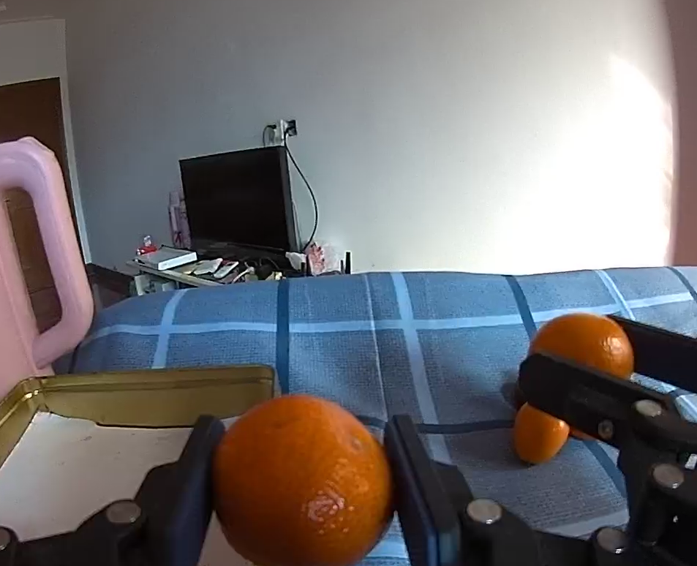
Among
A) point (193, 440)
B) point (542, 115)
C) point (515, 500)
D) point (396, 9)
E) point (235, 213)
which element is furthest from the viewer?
point (235, 213)

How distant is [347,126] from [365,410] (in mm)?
1508

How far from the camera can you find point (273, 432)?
0.304 feet

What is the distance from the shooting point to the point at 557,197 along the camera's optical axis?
1227mm

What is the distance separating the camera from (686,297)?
359 mm

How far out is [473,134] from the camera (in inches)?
52.89

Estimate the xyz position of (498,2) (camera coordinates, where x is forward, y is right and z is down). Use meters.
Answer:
(1.129, 0.480, -0.865)

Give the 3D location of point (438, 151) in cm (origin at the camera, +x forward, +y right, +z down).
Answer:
(144.0, 30.6, -44.1)

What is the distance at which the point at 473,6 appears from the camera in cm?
118.3

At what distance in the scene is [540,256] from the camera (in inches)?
51.74

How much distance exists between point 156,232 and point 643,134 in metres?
2.81

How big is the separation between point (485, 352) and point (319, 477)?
0.919ft

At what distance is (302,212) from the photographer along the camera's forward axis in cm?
189.0

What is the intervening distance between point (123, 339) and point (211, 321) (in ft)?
0.27

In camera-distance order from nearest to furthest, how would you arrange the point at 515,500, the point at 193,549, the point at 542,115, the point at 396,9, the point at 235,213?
1. the point at 193,549
2. the point at 515,500
3. the point at 542,115
4. the point at 396,9
5. the point at 235,213

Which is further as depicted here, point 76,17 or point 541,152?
point 76,17

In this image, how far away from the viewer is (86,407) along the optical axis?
0.28 metres

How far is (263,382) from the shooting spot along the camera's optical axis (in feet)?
0.90

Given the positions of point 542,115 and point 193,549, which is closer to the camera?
point 193,549

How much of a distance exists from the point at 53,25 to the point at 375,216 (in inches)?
157.38

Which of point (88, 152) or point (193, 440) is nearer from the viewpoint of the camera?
point (193, 440)

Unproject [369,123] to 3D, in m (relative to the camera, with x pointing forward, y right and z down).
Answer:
(1.573, 0.086, -0.587)

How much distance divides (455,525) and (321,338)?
28.9 centimetres
